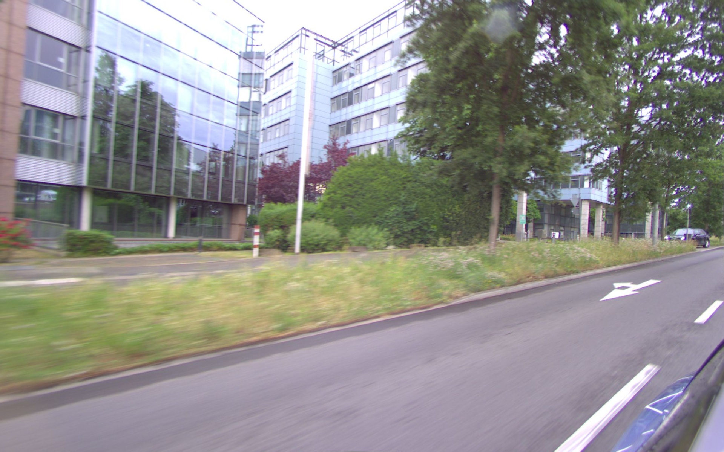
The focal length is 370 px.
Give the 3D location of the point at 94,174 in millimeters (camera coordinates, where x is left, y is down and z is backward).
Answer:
(14141, -2439, -20143)

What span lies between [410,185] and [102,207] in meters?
18.5

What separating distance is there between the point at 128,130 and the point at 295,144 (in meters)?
22.8

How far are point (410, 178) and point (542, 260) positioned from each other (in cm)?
802

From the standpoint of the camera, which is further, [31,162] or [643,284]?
[31,162]

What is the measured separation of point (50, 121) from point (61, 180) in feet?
9.70

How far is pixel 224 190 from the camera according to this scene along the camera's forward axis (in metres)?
27.7

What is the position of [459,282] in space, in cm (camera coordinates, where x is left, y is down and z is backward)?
(-218, 125, -798)

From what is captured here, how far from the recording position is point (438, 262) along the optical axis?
8.85 m

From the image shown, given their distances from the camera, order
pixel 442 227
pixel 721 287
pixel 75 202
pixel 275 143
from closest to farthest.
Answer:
pixel 721 287 → pixel 442 227 → pixel 75 202 → pixel 275 143

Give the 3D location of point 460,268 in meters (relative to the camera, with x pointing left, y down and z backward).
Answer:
(-2.39, 1.04, -8.61)

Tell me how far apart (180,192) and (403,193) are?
15360 mm

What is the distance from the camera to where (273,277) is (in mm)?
7320

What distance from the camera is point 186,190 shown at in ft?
81.9

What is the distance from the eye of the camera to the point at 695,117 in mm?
18322

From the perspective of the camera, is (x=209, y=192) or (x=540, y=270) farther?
(x=209, y=192)

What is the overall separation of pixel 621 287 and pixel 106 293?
35.8 feet

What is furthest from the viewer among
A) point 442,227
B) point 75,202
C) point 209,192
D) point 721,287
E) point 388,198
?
point 209,192

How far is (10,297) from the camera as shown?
4.46m

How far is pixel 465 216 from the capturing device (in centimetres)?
2006

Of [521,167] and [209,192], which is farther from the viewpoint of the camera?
[209,192]

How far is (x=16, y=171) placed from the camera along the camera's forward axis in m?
17.6

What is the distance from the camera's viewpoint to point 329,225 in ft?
60.5
